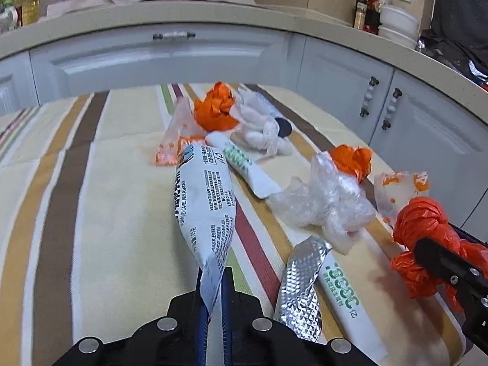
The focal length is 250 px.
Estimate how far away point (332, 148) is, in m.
0.281
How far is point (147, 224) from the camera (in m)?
0.175
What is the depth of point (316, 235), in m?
0.177
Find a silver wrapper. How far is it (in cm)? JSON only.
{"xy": [298, 310], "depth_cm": 11.9}
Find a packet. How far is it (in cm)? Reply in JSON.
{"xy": [205, 201], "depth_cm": 12.2}
